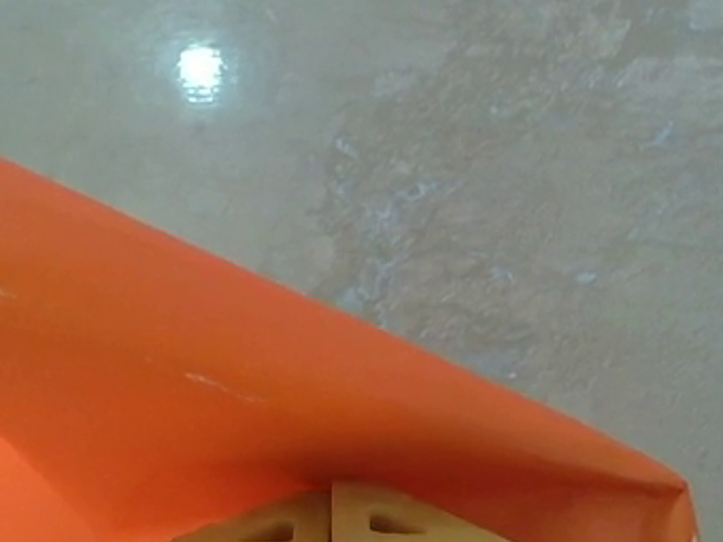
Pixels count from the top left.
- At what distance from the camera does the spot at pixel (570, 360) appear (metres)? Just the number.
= 0.25
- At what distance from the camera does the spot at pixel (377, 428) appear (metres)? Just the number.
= 0.09
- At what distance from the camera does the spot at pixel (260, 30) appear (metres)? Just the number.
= 0.33
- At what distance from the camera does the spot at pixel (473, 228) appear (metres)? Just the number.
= 0.27
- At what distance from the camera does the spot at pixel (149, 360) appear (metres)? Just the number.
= 0.08
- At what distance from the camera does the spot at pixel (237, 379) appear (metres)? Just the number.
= 0.08
